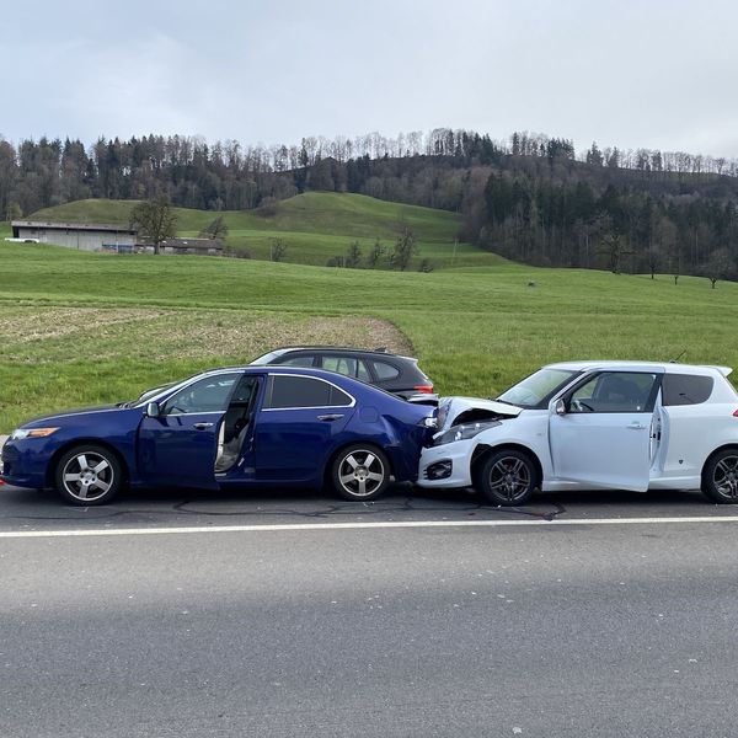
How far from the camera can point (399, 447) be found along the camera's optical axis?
341 inches

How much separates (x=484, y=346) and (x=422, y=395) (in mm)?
10400

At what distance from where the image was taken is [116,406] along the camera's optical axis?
8.55 meters

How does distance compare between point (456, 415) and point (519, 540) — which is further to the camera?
point (456, 415)

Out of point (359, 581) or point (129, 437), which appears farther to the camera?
point (129, 437)

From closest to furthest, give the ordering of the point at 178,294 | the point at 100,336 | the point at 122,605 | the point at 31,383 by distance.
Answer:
1. the point at 122,605
2. the point at 31,383
3. the point at 100,336
4. the point at 178,294

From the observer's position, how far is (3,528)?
719cm

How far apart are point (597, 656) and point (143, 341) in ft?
62.6

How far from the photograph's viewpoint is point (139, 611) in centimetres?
511

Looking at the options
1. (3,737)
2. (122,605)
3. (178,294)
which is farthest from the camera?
(178,294)

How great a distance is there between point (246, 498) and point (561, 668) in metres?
4.98

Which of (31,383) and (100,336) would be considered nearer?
(31,383)

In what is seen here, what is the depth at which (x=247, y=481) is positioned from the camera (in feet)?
27.2

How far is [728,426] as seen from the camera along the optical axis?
28.6 feet

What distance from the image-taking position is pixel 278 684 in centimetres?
411

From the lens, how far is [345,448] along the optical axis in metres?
8.59

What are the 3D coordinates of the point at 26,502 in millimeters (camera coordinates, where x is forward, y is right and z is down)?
(8289, -3584, 1396)

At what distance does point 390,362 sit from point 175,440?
4.82 m

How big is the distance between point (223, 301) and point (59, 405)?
2478 cm

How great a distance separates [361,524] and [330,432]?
1.31 metres

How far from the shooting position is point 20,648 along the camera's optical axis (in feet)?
14.8

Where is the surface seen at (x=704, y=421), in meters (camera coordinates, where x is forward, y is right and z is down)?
(8.67, 3.67, 0.57)

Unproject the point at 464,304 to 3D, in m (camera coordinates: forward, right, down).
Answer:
(40.34, 4.85, -3.29)
